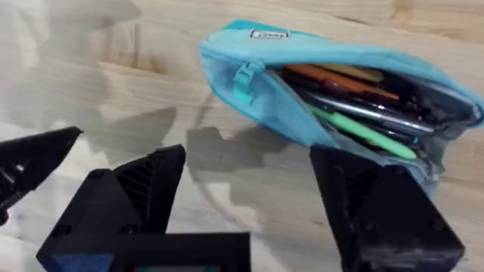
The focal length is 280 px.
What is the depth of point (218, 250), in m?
0.111
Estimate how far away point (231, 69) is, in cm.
21.0
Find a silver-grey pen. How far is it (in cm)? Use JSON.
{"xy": [369, 112], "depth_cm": 23.6}
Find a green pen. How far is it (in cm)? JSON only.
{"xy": [363, 130], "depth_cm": 23.4}
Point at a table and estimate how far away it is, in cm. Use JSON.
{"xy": [90, 83], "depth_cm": 30.0}
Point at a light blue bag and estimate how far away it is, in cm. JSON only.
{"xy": [249, 45], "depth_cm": 20.6}
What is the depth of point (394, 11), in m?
0.265
